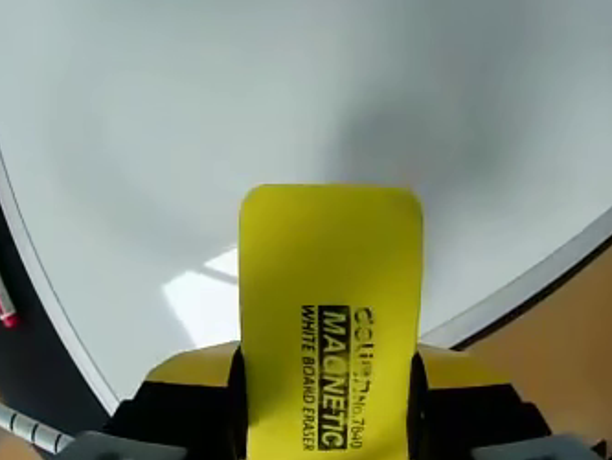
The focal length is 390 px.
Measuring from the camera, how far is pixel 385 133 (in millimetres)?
207

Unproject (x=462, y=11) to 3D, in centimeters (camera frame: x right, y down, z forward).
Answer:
(9.5, -13.0, 19.4)

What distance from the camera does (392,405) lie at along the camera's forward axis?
0.304 ft

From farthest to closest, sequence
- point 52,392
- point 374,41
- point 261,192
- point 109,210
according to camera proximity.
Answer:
point 52,392 > point 109,210 > point 374,41 > point 261,192

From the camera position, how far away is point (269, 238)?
0.093 m

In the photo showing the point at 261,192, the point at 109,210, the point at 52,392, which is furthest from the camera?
the point at 52,392

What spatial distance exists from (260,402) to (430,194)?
157mm

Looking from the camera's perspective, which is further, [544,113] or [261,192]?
[544,113]

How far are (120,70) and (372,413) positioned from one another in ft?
0.751

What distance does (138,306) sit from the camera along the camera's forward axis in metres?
0.227

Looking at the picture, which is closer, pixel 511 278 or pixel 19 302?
pixel 511 278

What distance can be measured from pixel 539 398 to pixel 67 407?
0.367 m

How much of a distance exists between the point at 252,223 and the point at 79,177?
0.607 ft

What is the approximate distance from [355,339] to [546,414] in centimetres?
25.7

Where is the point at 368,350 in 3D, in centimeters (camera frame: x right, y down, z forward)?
(1.5, 3.0, 9.2)

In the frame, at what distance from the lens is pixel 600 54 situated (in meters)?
0.191

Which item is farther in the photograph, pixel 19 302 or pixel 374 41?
pixel 19 302

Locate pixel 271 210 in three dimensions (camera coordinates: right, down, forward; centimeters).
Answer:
(-0.8, -0.5, 9.3)

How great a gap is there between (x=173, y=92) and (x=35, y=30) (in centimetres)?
13.9

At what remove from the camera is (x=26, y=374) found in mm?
248

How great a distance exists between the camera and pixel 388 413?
9.3 centimetres

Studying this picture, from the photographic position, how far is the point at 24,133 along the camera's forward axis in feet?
0.711

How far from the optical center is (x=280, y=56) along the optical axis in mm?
204
